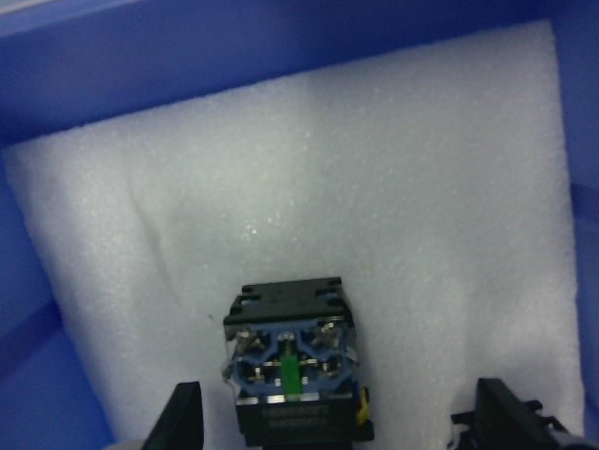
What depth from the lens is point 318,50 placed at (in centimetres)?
12.9

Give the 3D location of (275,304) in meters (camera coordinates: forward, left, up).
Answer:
(0.132, 0.007, -0.023)

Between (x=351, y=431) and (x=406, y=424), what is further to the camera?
(x=406, y=424)

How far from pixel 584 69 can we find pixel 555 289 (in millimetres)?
70

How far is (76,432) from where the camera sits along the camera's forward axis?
0.147 m

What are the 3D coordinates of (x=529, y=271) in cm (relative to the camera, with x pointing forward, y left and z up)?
(14.9, -7.6, -1.6)

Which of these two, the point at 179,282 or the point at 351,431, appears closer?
the point at 351,431

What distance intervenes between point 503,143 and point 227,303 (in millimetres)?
102

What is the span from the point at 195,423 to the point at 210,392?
0.021m

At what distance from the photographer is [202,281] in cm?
14.9

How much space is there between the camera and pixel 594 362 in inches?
5.94

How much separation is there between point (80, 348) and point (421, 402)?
0.395ft

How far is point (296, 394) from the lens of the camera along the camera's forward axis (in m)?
0.124

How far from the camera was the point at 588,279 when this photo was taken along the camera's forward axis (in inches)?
5.69

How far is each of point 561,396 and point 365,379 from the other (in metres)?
0.071

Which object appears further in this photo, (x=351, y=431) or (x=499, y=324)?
(x=499, y=324)

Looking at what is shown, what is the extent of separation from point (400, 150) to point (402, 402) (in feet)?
0.290

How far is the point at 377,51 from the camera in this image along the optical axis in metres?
0.133

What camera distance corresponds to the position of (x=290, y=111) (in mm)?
138

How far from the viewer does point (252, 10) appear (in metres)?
0.108

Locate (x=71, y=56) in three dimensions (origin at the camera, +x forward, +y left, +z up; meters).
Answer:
(0.109, 0.055, 0.041)
